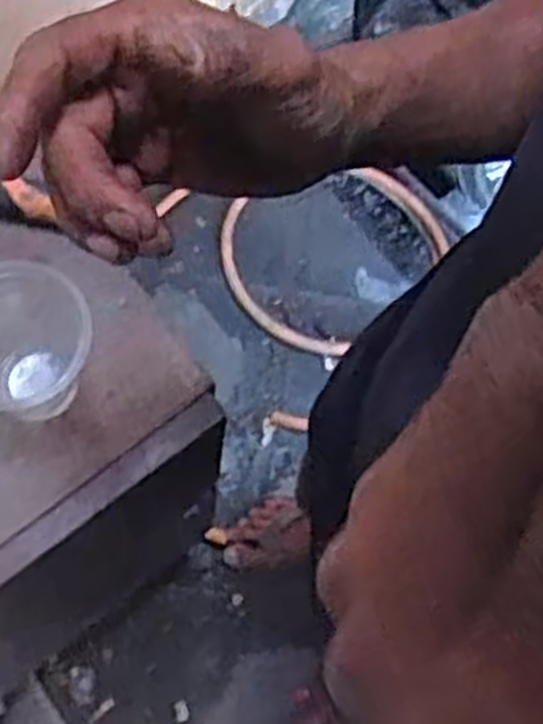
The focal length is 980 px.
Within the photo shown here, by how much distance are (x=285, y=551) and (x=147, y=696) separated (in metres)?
0.269

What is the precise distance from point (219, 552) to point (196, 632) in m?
0.111

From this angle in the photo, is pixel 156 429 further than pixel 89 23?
Yes

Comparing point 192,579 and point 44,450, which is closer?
point 44,450

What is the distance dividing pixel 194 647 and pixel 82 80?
1.196 m

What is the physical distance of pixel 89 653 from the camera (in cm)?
137.7

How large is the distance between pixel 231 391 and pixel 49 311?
901mm

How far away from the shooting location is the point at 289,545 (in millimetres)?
1425

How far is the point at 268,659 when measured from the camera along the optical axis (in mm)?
1415

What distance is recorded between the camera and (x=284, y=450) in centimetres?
149.9

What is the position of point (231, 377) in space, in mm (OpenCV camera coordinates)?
(-62, 23, 1511)

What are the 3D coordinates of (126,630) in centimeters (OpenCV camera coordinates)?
(-20.2, 37.0, 139.7)

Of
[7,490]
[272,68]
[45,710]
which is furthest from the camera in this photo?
[45,710]

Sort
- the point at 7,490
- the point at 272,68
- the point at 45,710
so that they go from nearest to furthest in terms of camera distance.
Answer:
the point at 272,68 < the point at 7,490 < the point at 45,710

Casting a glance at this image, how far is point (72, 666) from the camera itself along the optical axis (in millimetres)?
1368

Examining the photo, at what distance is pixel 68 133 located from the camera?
326mm

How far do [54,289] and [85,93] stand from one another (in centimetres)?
27.7

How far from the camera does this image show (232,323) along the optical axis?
151.7cm

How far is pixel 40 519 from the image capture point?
64.2cm

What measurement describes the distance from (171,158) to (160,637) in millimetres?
1130

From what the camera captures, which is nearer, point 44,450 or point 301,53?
point 301,53

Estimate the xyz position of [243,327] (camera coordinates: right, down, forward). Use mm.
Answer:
(-45, -55, 1522)

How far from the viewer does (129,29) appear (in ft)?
1.066
